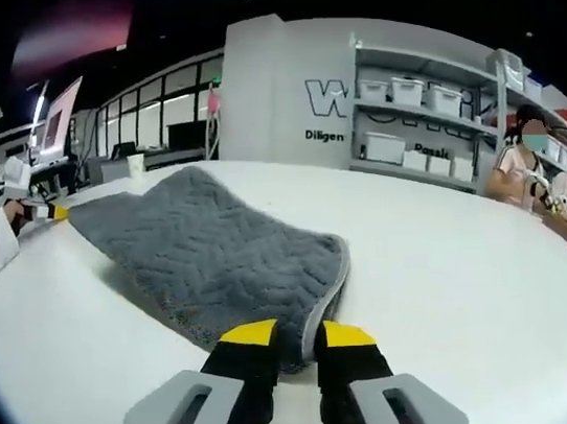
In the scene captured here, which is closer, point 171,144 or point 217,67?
point 217,67

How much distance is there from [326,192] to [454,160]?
2081mm

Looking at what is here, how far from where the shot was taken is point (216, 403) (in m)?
0.051

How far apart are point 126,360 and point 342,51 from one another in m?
2.939

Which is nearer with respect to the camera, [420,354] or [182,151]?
[420,354]

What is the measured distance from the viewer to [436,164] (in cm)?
178.6

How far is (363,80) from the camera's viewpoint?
5.704 feet

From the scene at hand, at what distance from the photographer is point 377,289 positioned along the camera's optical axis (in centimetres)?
17.8

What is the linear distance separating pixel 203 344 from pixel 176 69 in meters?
4.947

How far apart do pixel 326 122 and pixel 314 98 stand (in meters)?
0.340

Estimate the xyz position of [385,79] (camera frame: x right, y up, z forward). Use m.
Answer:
(1.132, 1.519, 1.992)

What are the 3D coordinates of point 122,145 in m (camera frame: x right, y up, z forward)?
(-2.269, 0.960, 2.422)

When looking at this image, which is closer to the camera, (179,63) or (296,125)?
(296,125)

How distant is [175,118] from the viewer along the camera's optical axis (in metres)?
3.807

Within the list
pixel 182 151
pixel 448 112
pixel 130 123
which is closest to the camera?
pixel 448 112

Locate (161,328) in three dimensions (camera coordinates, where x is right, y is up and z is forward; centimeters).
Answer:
(-8.9, -8.2, 12.5)

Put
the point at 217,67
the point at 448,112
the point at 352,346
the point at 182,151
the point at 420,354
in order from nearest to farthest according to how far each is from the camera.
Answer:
the point at 352,346, the point at 420,354, the point at 448,112, the point at 182,151, the point at 217,67

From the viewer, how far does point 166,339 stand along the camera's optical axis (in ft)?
0.384

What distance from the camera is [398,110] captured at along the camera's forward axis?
67.32 inches

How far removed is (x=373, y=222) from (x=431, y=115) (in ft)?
5.887

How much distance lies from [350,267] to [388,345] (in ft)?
0.331

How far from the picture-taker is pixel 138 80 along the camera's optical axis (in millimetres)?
3723

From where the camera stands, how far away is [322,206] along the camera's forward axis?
40.7 cm
